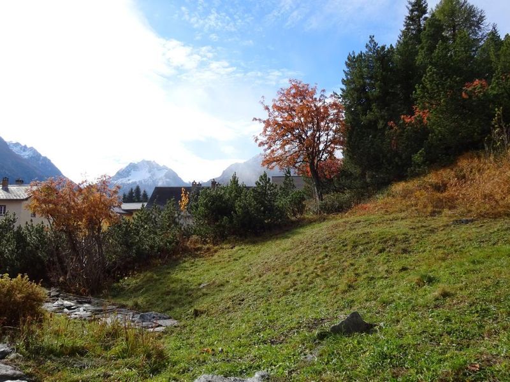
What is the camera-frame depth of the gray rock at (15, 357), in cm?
450.4
